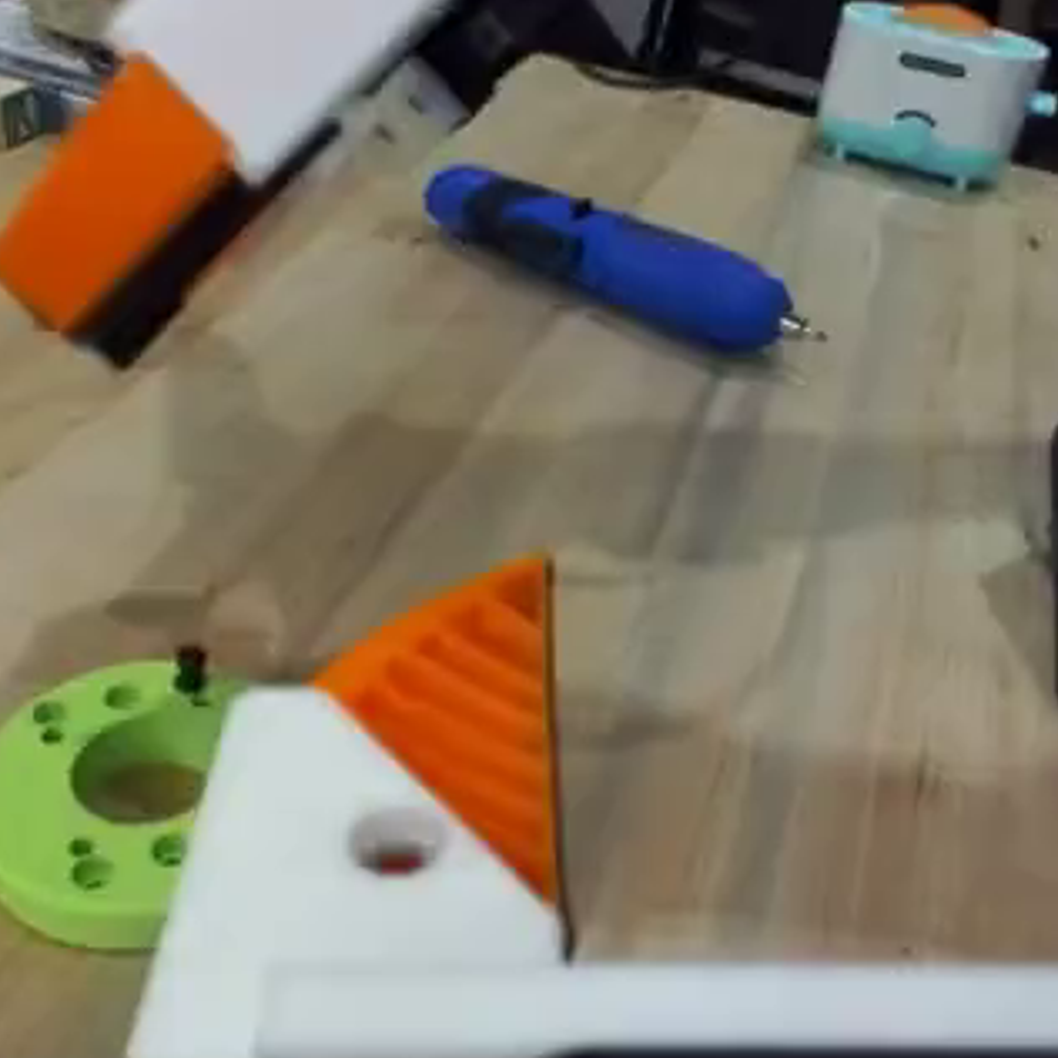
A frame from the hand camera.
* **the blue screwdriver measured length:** 8.5 inches
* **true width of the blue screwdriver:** 1.6 inches
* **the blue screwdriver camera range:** 22.8 inches
